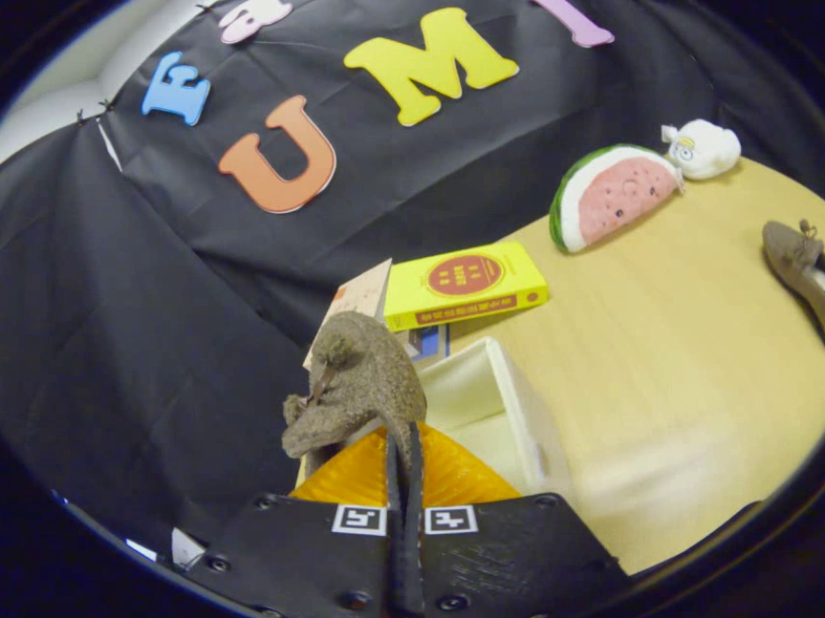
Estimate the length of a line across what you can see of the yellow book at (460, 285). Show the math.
Real span ≈ 26.6 cm
Endpoints: (386, 300), (538, 270)
Span in pixels = sqrt((538 - 386)^2 + (300 - 270)^2) = 155 px
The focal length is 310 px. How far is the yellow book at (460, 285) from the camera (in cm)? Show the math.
Depth = focal length * real span / span in pixels = 310 * 26.6 / 155 = 53.2 cm
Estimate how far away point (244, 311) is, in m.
0.899
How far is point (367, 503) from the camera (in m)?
0.075
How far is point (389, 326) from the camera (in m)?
0.500
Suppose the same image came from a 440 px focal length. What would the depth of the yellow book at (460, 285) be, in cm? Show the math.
Depth = focal length * real span / span in pixels = 440 * 26.6 / 155 = 75.5 cm
